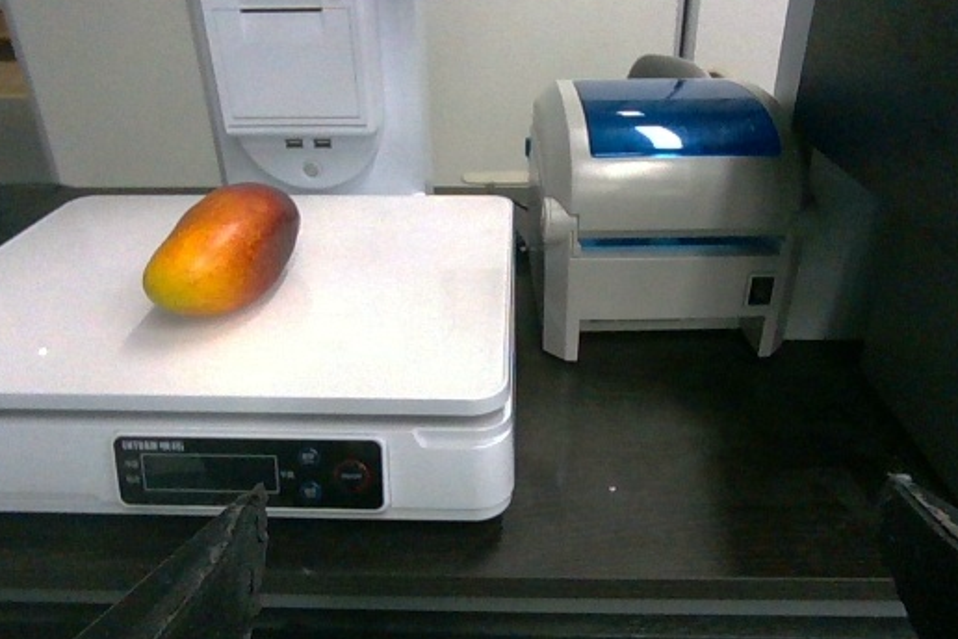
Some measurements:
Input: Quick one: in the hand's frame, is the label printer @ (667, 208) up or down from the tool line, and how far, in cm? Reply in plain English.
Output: For the arm to point straight at the label printer @ (667, 208), its up/down shift in the gripper's frame is 9.6 centimetres down.
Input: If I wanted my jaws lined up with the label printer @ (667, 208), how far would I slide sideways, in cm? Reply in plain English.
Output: The off-center distance of the label printer @ (667, 208) from the gripper centerline is 9.6 centimetres to the right.
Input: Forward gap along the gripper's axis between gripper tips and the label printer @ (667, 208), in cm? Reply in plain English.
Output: Only counting the approach direction, the label printer @ (667, 208) is forward of the fingertip plane by 38.9 centimetres.
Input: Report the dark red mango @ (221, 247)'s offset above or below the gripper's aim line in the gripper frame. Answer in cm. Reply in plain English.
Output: The up/down offset of the dark red mango @ (221, 247) from the tool axis, in the gripper's frame, is 8.2 centimetres down.
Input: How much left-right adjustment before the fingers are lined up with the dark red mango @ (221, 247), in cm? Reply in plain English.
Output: I need to move sideways to line up with the dark red mango @ (221, 247), and the move is 15.7 centimetres to the left.
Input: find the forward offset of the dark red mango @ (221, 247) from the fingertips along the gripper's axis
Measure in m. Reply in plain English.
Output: Only counting the approach direction, the dark red mango @ (221, 247) is forward of the fingertip plane by 0.287 metres.
